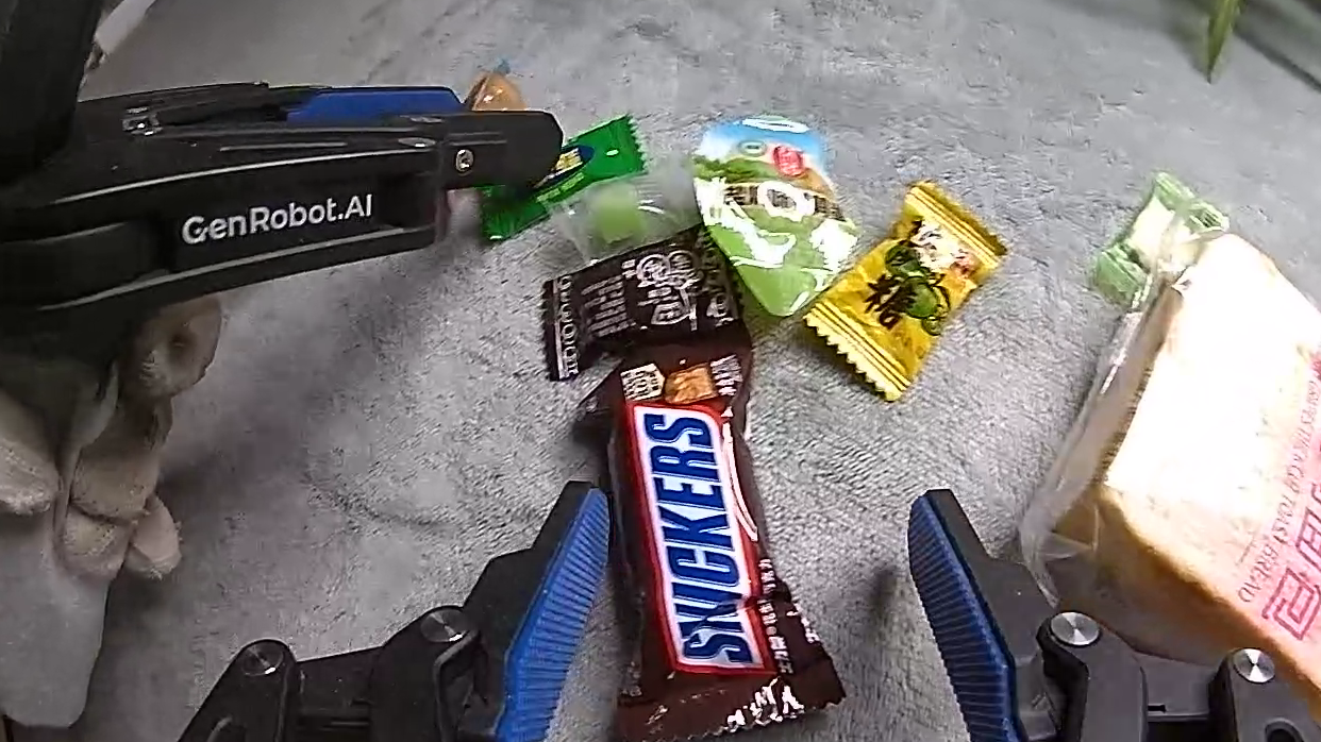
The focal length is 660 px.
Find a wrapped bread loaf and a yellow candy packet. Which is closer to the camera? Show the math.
Wrapped bread loaf: pixel (1270, 491), depth ≈ 9.5 cm
Yellow candy packet: pixel (908, 289), depth ≈ 14.6 cm
Comparison: 9.5 < 14.6
Closer to the camera: wrapped bread loaf
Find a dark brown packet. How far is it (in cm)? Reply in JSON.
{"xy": [642, 300], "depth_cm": 14.7}
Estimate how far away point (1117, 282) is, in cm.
15.0
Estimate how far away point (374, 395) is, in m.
0.154
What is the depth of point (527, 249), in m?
0.168
